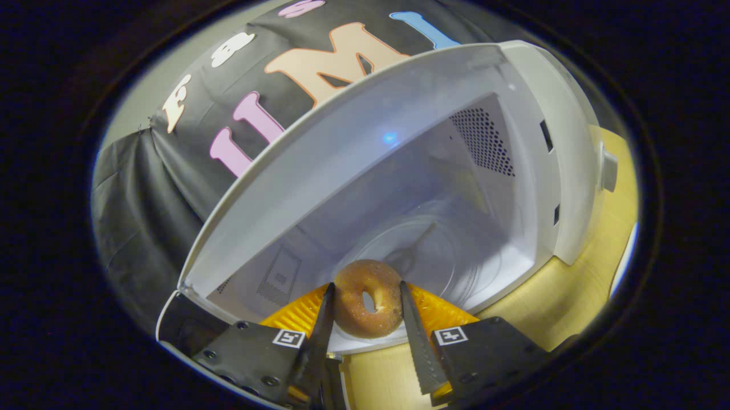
**How far does pixel <430, 330> sit from pixel <241, 142>? (Unit: centimetres) Leave out the unit.**
58.2

**Has pixel <398, 288> got more than 10 centimetres of space between it and the camera? Reply YES or NO.**
YES

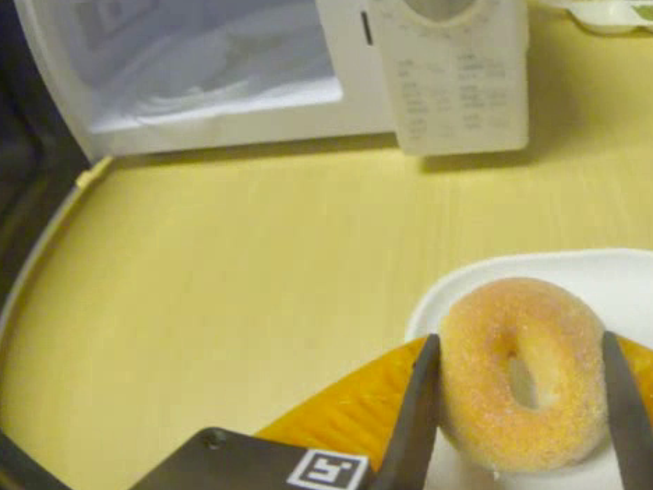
**How far does pixel <377, 385> sit from pixel <590, 179>? (Unit: centimetres) Leave out the unit.**
19.5

**Has pixel <226, 217> got more than 25 centimetres of space between it and the camera? Reply YES or NO.**
YES

